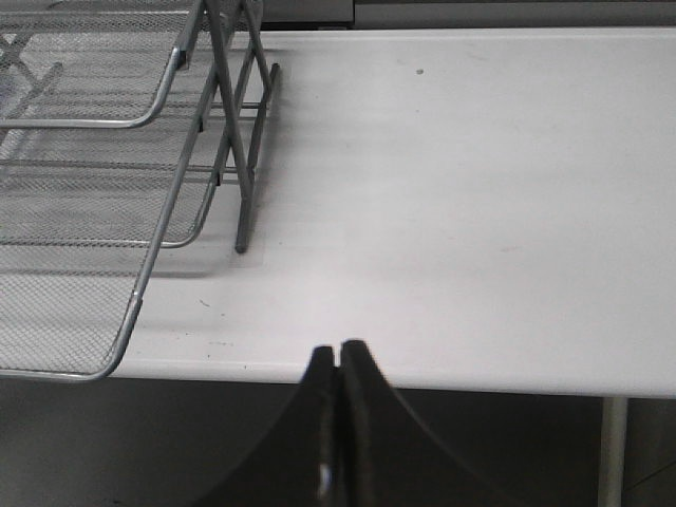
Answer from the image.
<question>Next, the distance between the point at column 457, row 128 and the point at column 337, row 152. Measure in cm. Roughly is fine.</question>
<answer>14 centimetres</answer>
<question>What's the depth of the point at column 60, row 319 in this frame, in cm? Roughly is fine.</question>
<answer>It's 45 centimetres away.</answer>
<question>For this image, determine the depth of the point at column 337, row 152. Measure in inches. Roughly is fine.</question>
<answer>Approximately 22 inches.</answer>
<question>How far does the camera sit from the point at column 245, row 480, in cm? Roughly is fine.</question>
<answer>It's roughly 7 centimetres from the lens.</answer>
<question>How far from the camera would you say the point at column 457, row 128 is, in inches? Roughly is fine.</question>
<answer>The camera is 22 inches from the point at column 457, row 128.</answer>
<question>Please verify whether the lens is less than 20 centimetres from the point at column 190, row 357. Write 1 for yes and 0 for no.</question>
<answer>0</answer>
